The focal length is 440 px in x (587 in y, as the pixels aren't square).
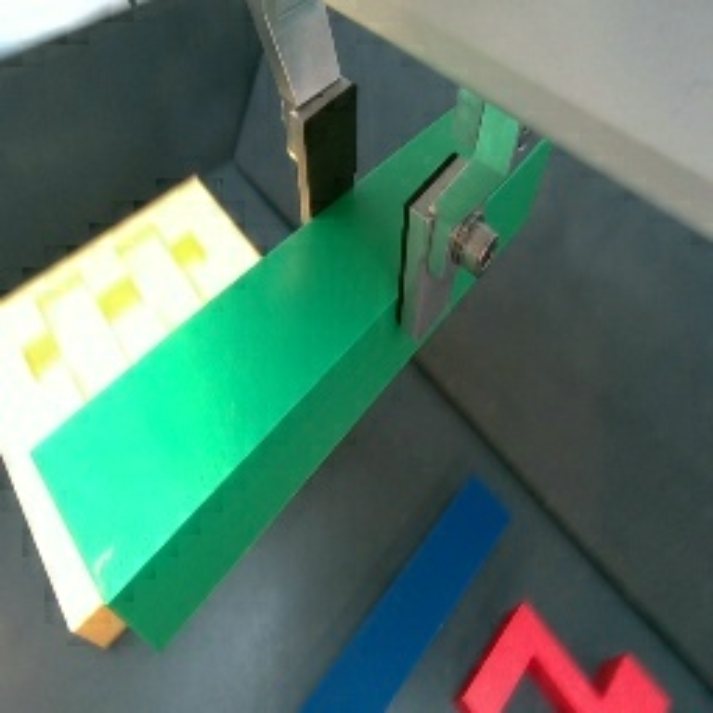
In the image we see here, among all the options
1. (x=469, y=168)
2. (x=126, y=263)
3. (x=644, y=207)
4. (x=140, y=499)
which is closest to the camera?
(x=140, y=499)

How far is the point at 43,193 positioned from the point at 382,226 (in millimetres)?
406

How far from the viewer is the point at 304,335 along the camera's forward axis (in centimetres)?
13.8

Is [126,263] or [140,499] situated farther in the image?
[126,263]

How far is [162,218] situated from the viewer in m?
0.42

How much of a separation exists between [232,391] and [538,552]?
0.32m

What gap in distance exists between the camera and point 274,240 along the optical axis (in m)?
0.49

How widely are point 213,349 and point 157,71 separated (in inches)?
15.97

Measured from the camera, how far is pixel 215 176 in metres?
0.53

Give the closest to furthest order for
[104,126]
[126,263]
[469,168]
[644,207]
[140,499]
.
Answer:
1. [140,499]
2. [469,168]
3. [644,207]
4. [126,263]
5. [104,126]

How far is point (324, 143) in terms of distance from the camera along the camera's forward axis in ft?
0.51

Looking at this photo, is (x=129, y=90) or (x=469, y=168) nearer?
(x=469, y=168)

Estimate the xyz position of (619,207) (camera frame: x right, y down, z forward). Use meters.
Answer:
(0.204, -0.084, 0.324)

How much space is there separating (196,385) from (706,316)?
1.111 ft

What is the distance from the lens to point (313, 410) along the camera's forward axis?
13.5 cm

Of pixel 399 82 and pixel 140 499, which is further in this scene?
pixel 399 82

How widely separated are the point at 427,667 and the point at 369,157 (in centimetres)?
34.6

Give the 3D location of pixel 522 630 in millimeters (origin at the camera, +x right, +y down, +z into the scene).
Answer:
(120, 143, 298)

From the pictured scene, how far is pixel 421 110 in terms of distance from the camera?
406 mm

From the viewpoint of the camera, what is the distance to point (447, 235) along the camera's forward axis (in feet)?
0.40

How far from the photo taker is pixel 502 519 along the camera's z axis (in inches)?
12.81

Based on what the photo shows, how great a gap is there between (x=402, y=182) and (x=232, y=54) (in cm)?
39.6

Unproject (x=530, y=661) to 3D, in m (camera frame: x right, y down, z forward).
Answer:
(0.127, 0.160, 0.300)
